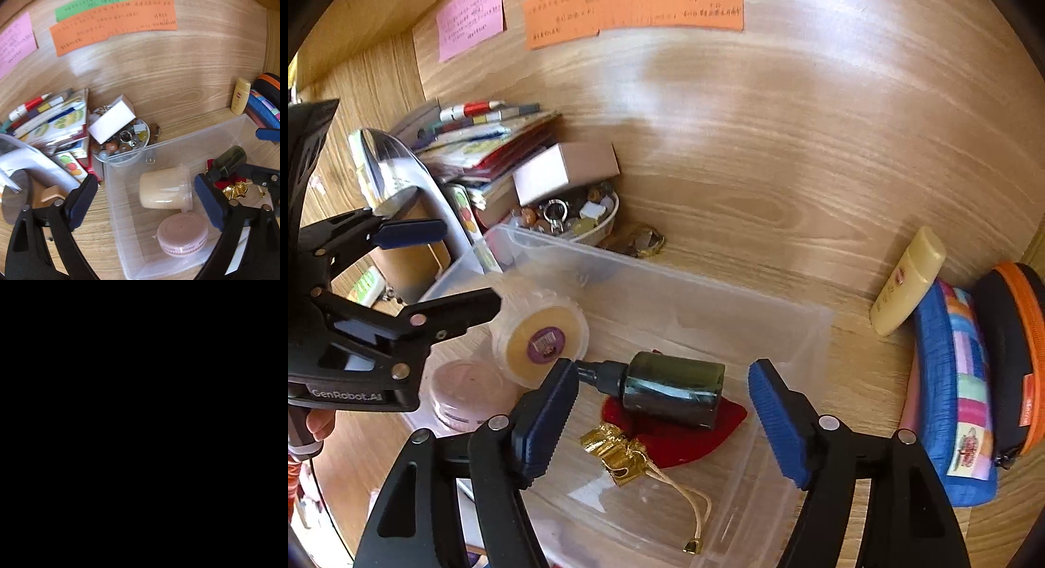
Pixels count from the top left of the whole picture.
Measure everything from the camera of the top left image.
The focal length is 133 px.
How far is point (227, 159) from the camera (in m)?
0.176
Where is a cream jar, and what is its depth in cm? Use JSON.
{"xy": [163, 189], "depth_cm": 15.2}
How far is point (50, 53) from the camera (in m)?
0.137
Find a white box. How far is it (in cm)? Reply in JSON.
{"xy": [112, 120], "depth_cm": 18.8}
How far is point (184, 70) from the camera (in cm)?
23.4
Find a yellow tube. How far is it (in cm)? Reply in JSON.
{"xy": [240, 97], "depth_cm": 26.5}
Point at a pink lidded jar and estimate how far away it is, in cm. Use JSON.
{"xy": [183, 235], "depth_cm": 11.3}
